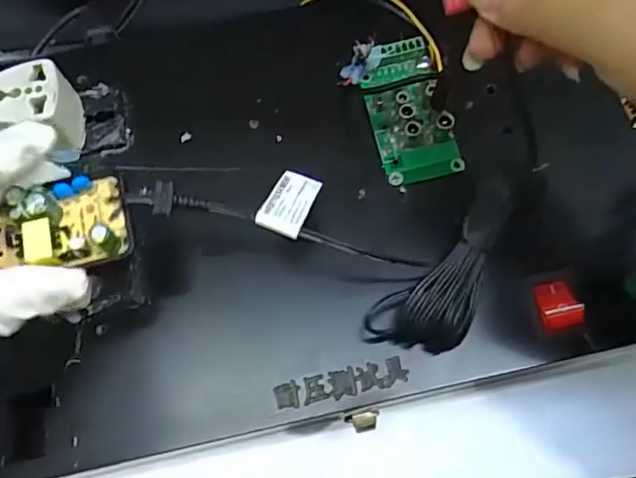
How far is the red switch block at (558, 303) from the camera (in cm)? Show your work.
Opposite edges: (553, 281), (567, 328)
True size ≈ 2.3 cm
Size in the image = √((567 − 553)² + (328 − 281)²) = 49 px
Focal length ≈ 550 px
Depth = focal length × true size ÷ size in the image = 550 × 2.3 ÷ 49 = 25.8 cm
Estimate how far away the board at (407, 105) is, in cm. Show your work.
Opposite edges: (391, 42), (429, 180)
True size ≈ 7.5 cm
Size in the image = √((429 − 391)² + (180 − 42)²) = 143 px
Depth = focal length × true size ÷ size in the image = 550 × 7.5 ÷ 143 = 28.8 cm
